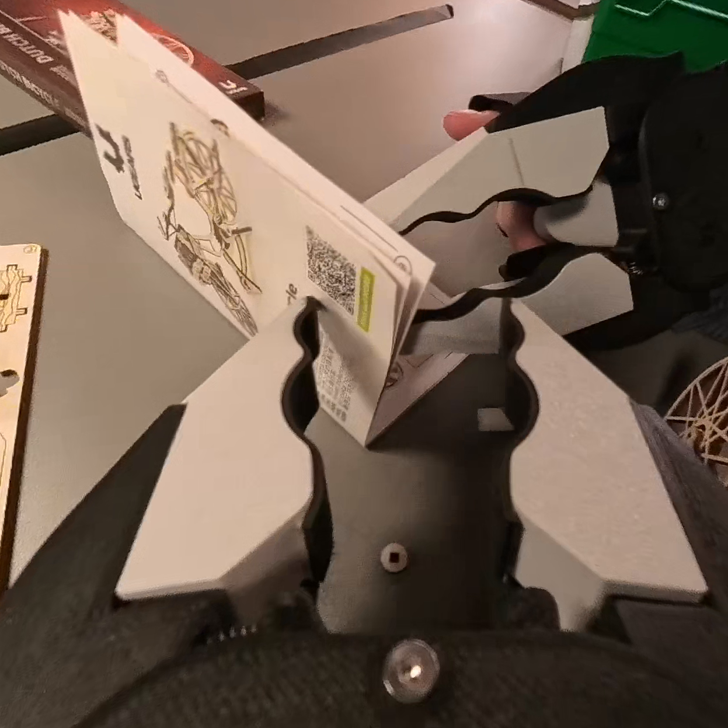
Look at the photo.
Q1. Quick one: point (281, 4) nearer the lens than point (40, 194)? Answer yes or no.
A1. no

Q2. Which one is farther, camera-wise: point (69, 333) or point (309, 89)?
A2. point (309, 89)

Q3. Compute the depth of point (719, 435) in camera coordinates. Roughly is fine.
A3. 14 centimetres

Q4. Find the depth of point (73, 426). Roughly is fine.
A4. 18 centimetres

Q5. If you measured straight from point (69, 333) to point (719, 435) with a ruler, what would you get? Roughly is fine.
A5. 24 centimetres

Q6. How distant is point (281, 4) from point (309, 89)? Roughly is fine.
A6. 15 centimetres

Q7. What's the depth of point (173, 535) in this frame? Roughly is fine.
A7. 7 centimetres

